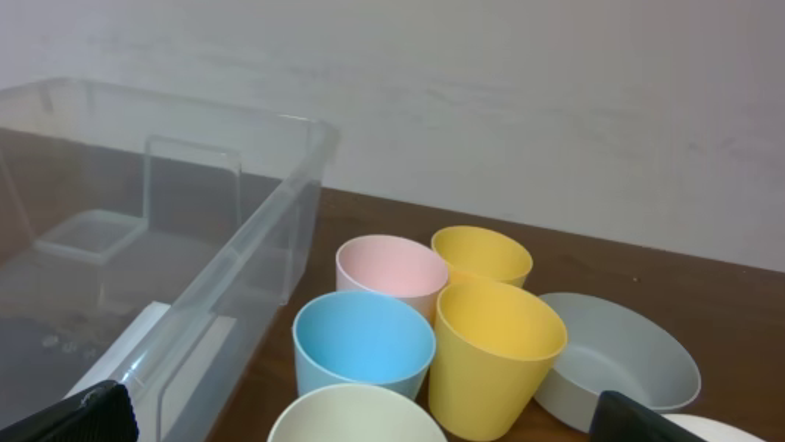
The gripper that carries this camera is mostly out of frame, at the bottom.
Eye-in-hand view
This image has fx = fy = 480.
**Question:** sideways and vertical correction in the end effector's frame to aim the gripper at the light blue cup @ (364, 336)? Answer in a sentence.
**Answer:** The sideways and vertical offset from the gripper's axis to the light blue cup @ (364, 336) is 0.5 cm right and 10.0 cm down.

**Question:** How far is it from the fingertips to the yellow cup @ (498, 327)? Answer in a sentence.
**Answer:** The fingertips are 24.8 cm from the yellow cup @ (498, 327).

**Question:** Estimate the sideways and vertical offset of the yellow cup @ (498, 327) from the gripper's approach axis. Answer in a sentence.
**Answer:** To center the yellow cup @ (498, 327) on the tool axis, the gripper moves 9.5 cm right and 10.9 cm down.

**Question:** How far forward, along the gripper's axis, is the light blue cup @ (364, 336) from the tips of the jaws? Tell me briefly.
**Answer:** 17.6 cm forward.

